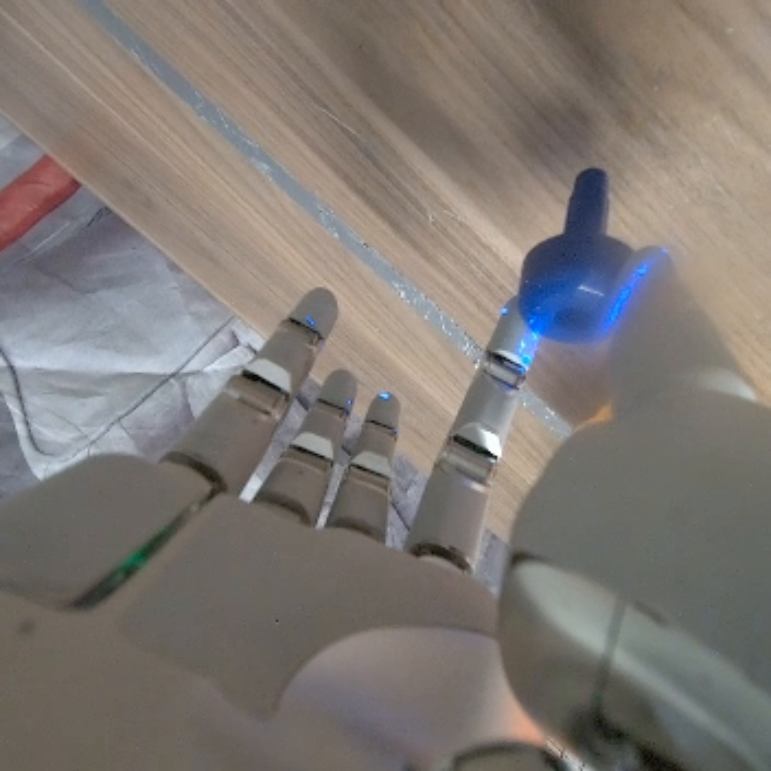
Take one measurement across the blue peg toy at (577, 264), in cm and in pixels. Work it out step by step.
Physical size ≈ 5.3 cm
Edge pixels: (552, 338), (608, 179)
Apparent size = √((608 - 552)² + (338 - 179)²) = 169 px
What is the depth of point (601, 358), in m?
0.240
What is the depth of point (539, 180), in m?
0.186
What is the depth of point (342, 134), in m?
0.225
